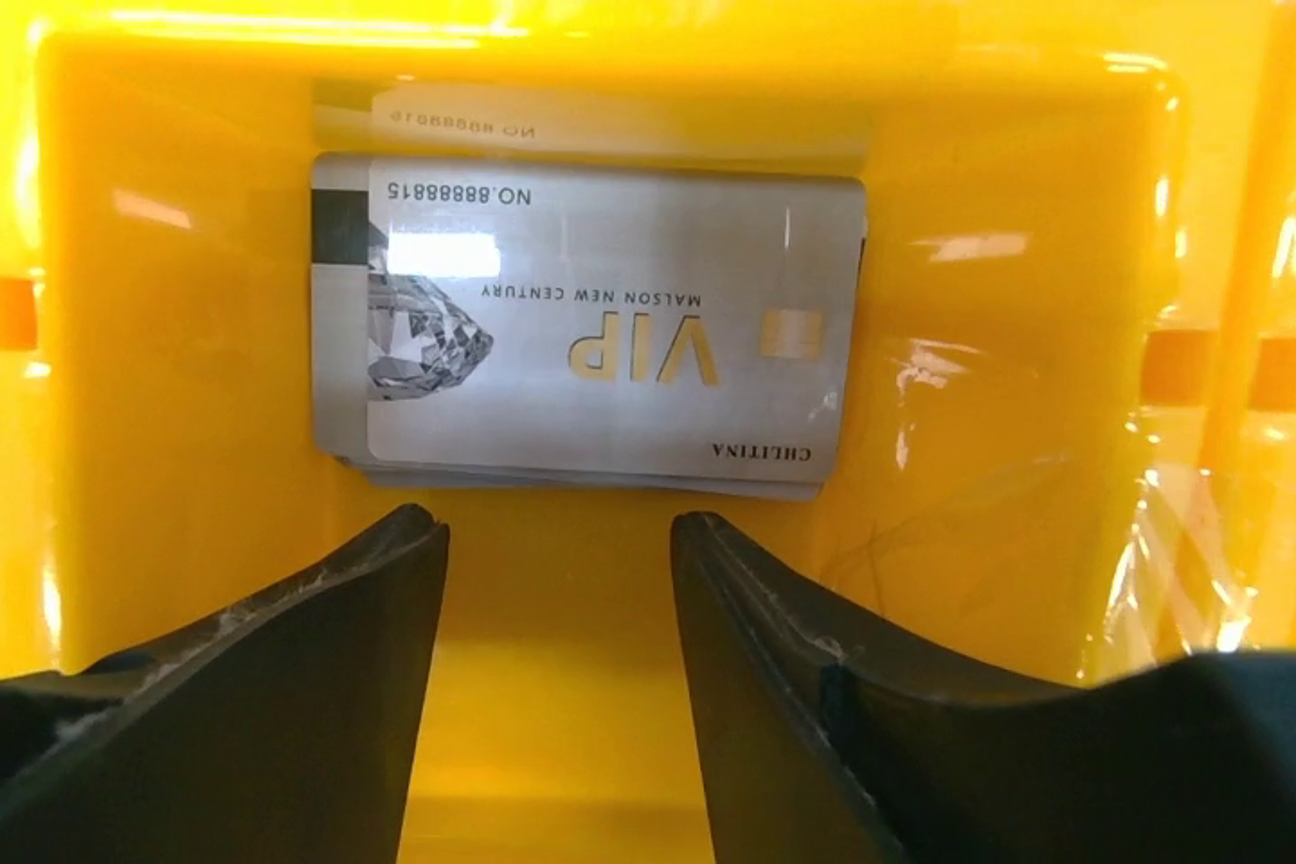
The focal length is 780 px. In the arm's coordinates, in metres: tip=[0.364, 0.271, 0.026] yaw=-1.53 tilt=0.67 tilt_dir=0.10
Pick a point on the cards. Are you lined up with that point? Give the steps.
Cards: pixel (585, 405)
Spot straight below the gripper: (554, 510)
Gap right in the picture ≈ 0.007 m
Gap up in the picture ≈ 0.023 m
Picture right, in the arm's axes = (cos(yaw), sin(yaw)) = (cos(-1.53), sin(-1.53)) = (0.041, -0.999)
Picture up, in the arm's axes = (-sin(yaw), cos(yaw)) = (0.999, 0.041)
Move = gap right × picture right + gap up × picture up = 0.007 × (0.041, -0.999) + 0.023 × (0.999, 0.041) = (0.023, -0.006) m
Goal = tip + move = (0.364, 0.271) + (0.023, -0.006) = (0.387, 0.265) m
Distance to move = √(0.023² + (-0.006)²) = 0.024 m
Lined up (within 0.02 m)? 0.024 ≥ 0.02, so no
